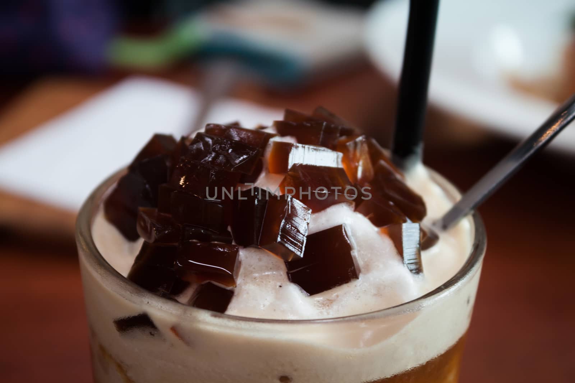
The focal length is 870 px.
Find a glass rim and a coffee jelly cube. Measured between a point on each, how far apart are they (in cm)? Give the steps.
Glass rim: pixel (182, 308), depth: about 15.8 cm
Coffee jelly cube: pixel (300, 156), depth: about 18.1 cm
Gap across the image: about 3.6 cm
Depth gap = 18.1 - 15.8 = 2.3 cm
Straight-line distance = sqrt(gap across the image^2 + depth gap^2) = sqrt(3.6^2 + 2.3^2) = 4.3 cm
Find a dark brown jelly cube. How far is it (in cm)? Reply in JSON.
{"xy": [224, 153], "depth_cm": 18.1}
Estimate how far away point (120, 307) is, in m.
0.17
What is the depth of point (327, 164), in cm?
18.3
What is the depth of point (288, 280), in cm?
16.8
